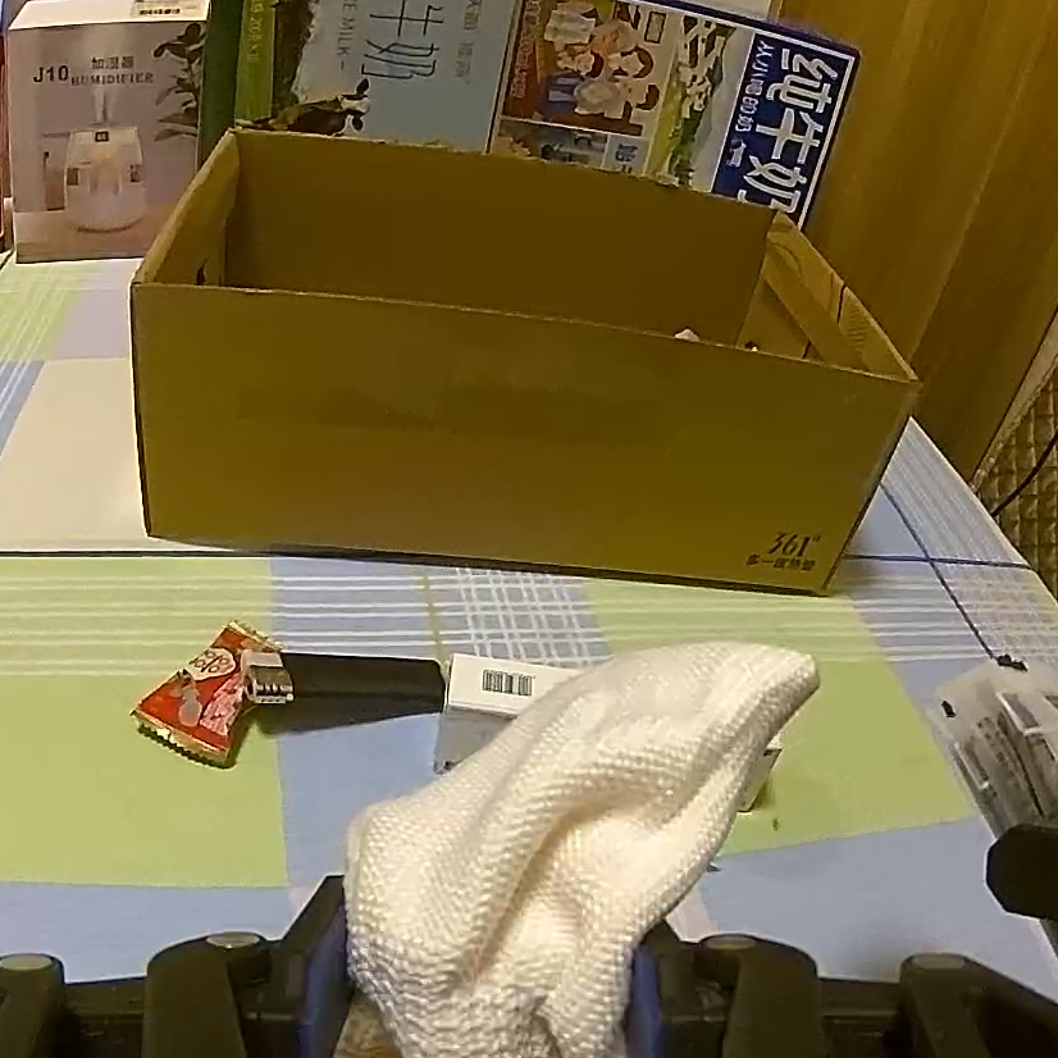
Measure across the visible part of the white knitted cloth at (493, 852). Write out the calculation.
Real span ≈ 4.0 cm
Opposite edges: (383, 802), (652, 925)
Apparent span = √((652 - 383)² + (925 - 802)²) = 296 px
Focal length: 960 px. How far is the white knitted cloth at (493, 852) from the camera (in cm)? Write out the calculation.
Depth = focal length · real span / apparent span = 960 · 4.0 / 296 = 13.0 cm
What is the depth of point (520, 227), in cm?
51.7
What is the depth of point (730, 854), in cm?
34.9
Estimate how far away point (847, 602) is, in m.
0.471
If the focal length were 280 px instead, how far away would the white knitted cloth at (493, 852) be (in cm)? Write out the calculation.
Depth = focal length · real span / apparent span = 280 · 4.0 / 296 = 3.8 cm
